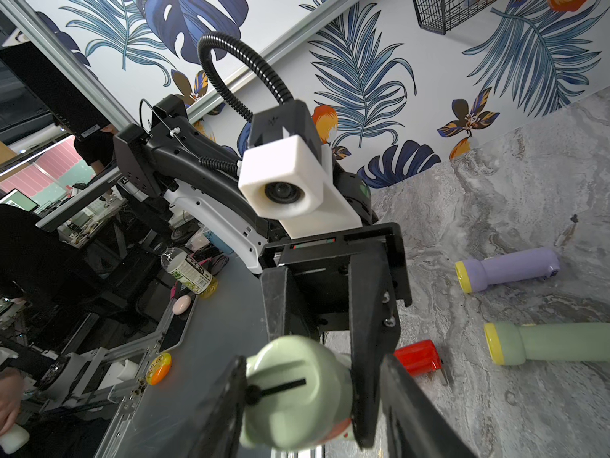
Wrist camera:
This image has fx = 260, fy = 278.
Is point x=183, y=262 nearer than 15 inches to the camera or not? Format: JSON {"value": false}
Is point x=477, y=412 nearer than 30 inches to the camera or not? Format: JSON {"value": true}
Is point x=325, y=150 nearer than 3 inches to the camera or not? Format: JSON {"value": false}
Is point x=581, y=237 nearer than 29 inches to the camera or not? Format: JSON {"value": true}
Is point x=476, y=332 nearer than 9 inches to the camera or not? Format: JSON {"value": false}
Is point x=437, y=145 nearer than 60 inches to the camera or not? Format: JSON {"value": true}
